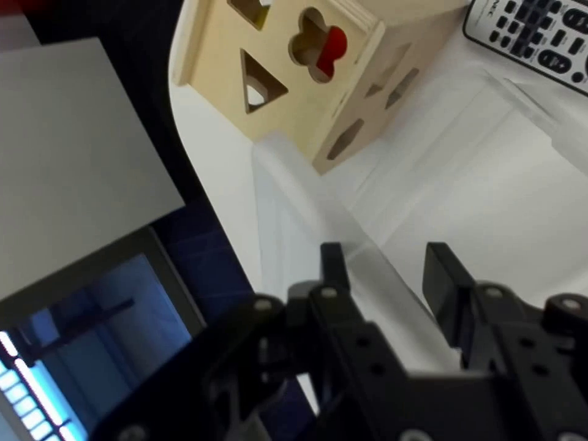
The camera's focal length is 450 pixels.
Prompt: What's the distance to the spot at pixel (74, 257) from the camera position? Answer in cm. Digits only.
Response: 156.9

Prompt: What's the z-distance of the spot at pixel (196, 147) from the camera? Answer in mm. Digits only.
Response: 594

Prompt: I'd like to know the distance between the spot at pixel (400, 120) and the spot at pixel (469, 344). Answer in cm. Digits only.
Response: 31.3

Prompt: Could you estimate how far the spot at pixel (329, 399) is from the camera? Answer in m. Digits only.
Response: 0.098

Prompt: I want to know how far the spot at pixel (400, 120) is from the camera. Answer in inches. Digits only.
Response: 16.1

